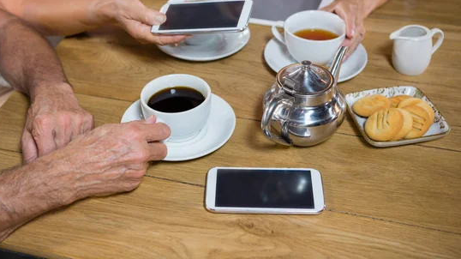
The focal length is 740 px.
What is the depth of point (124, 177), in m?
0.935
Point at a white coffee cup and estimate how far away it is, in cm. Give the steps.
Pixel: (311, 45)
Edge pixels: (273, 35), (344, 36)
Apparent span = sqrt((344 - 273)^2 + (36 - 35)^2) = 71 px
Physical span ≈ 10.6 cm
Distance = focal length * physical span / apparent span = 740 * 10.6 / 71 = 110.5 cm
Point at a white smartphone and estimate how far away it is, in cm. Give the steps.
Pixel: (264, 190)
Edge pixels: (206, 189), (323, 192)
Apparent span = sqrt((323 - 206)^2 + (192 - 189)^2) = 117 px
Physical span ≈ 14.6 cm
Distance = focal length * physical span / apparent span = 740 * 14.6 / 117 = 92.3 cm
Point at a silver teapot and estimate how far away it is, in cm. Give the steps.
Pixel: (304, 104)
Edge pixels: (276, 141), (346, 47)
Apparent span = sqrt((346 - 276)^2 + (141 - 47)^2) = 117 px
Physical span ≈ 15.1 cm
Distance = focal length * physical span / apparent span = 740 * 15.1 / 117 = 95.5 cm
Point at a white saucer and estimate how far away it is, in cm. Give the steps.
Pixel: (203, 138)
Edge pixels: (122, 123), (233, 129)
Apparent span = sqrt((233 - 122)^2 + (129 - 123)^2) = 111 px
Physical span ≈ 15.0 cm
Distance = focal length * physical span / apparent span = 740 * 15.0 / 111 = 100.0 cm
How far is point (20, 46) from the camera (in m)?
1.188
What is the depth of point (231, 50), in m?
1.174
